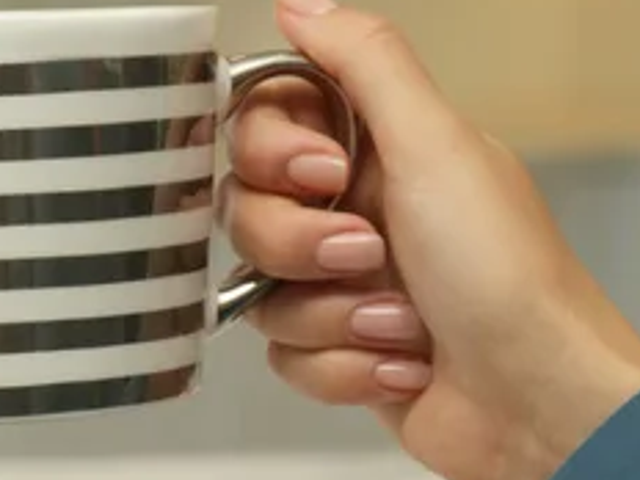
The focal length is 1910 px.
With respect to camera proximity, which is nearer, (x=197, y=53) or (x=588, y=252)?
(x=197, y=53)

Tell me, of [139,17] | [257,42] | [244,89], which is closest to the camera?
[139,17]

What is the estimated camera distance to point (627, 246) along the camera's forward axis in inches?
117

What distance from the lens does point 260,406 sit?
270 centimetres

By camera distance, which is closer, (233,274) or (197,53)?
(197,53)

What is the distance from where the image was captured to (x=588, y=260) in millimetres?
2999

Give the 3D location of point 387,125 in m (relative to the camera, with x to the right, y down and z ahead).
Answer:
(0.02, -0.04, 0.69)

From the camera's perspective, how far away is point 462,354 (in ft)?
2.33

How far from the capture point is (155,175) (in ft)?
1.71

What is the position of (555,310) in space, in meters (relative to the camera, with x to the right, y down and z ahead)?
(0.08, 0.02, 0.67)

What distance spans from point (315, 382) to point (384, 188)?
0.28ft

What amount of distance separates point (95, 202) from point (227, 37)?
7.41 ft

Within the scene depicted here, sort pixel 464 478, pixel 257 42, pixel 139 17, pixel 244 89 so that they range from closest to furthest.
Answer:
pixel 139 17 < pixel 244 89 < pixel 464 478 < pixel 257 42

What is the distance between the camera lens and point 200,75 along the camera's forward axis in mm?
547

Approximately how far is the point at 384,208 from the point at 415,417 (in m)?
0.09

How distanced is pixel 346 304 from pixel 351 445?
2176 mm

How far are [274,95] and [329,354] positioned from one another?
0.11 meters

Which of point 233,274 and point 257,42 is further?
point 257,42

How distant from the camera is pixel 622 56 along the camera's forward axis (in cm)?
317

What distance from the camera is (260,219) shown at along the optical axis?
67 cm

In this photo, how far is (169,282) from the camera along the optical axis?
1.76ft

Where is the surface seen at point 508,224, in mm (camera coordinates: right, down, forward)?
(67, -5, 678)

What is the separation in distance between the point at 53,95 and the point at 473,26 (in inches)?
106
